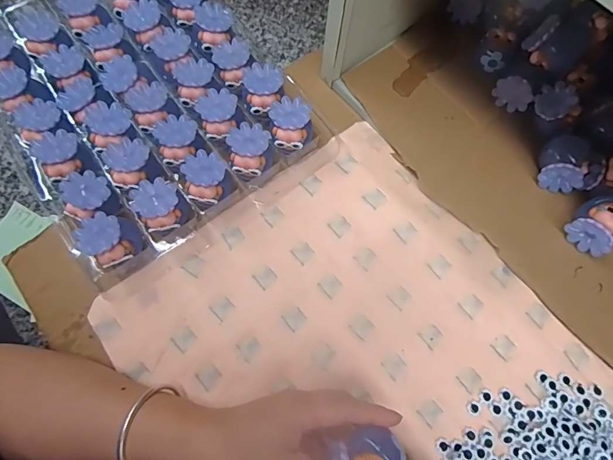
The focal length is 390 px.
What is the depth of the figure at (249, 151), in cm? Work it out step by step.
Edge pixels: (247, 122), (247, 181)
Actual size ≈ 5.5 cm
Apparent size = 181 − 122 = 59 px
Depth = focal length × actual size / apparent size = 390 × 5.5 / 59 = 36.4 cm
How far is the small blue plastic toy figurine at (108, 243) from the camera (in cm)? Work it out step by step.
Edge pixels: (77, 250), (134, 221)
Actual size ≈ 5.4 cm
Apparent size = √((134 − 77)² + (250 − 221)²) = 64 px
Depth = focal length × actual size / apparent size = 390 × 5.4 / 64 = 32.9 cm
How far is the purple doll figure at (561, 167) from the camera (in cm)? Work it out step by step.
Edge pixels: (563, 134), (563, 193)
Actual size ≈ 5.6 cm
Apparent size = 193 − 134 = 59 px
Depth = focal length × actual size / apparent size = 390 × 5.6 / 59 = 37.0 cm
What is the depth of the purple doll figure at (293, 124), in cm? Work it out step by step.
Edge pixels: (287, 96), (287, 153)
Actual size ≈ 5.5 cm
Apparent size = 153 − 96 = 57 px
Depth = focal length × actual size / apparent size = 390 × 5.5 / 57 = 37.6 cm
